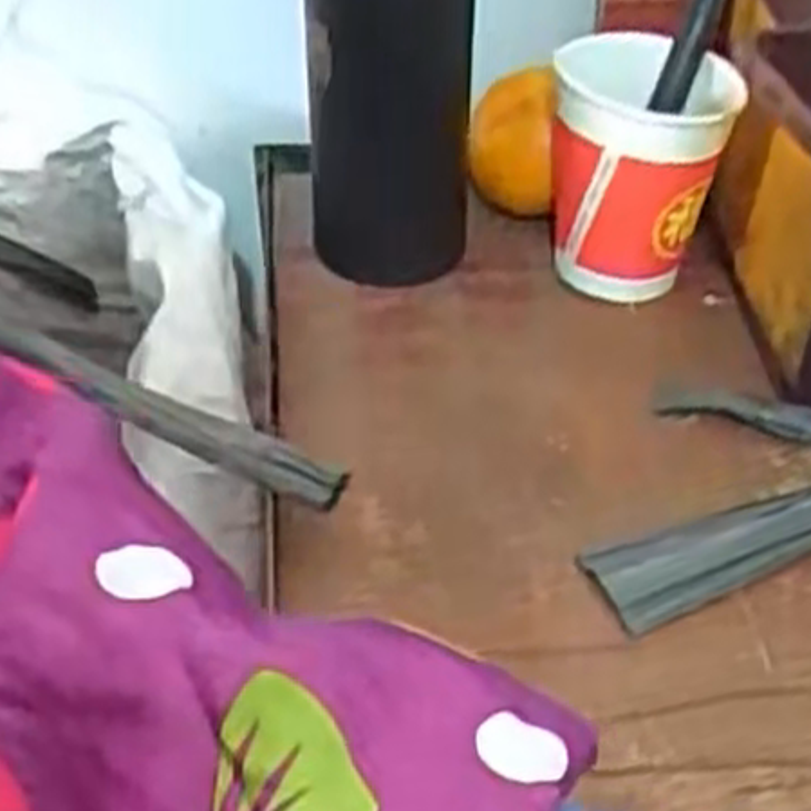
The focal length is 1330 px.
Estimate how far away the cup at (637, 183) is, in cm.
55.7
